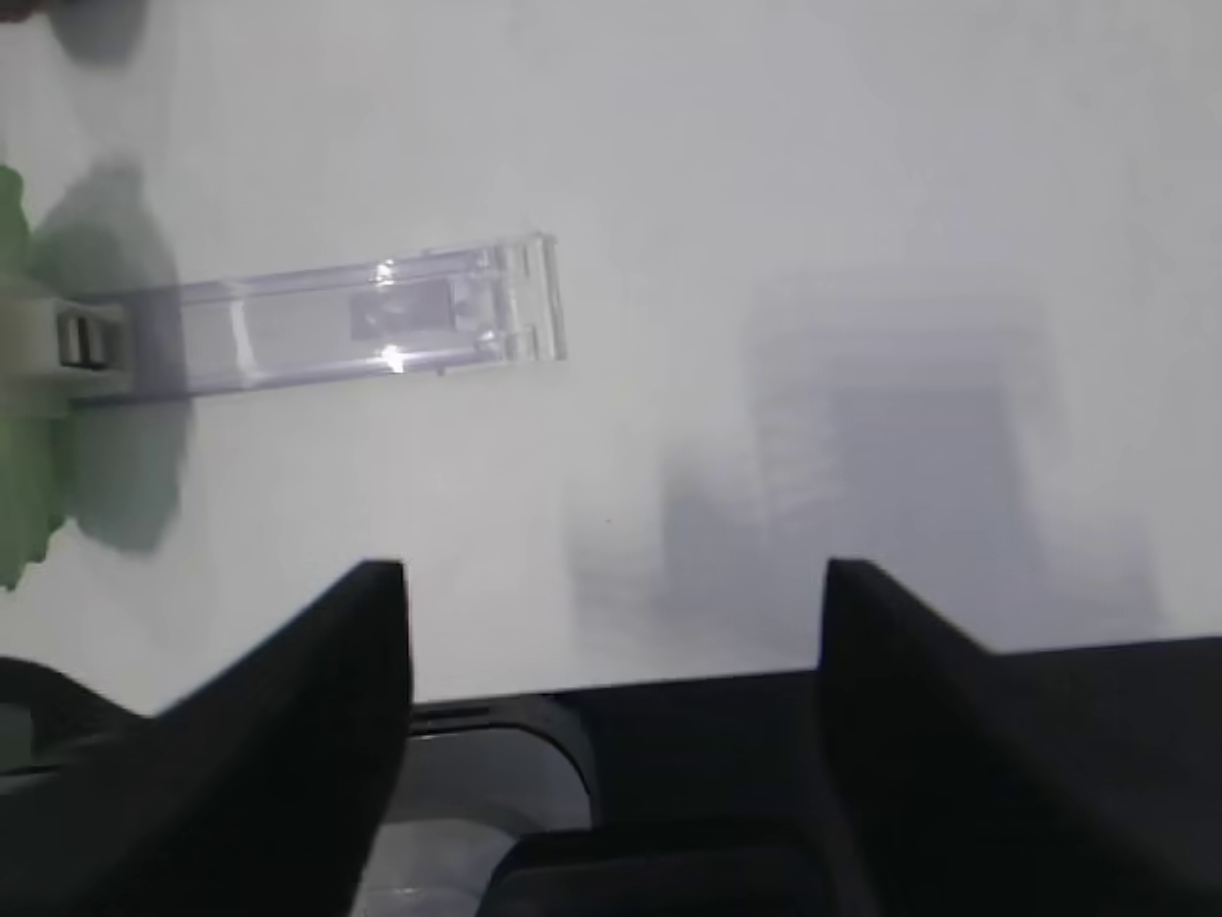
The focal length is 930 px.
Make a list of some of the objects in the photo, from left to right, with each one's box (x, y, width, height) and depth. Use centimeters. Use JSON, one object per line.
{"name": "green object", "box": [0, 166, 65, 424], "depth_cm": 25.2}
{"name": "clear plastic box", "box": [78, 235, 487, 168], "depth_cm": 28.2}

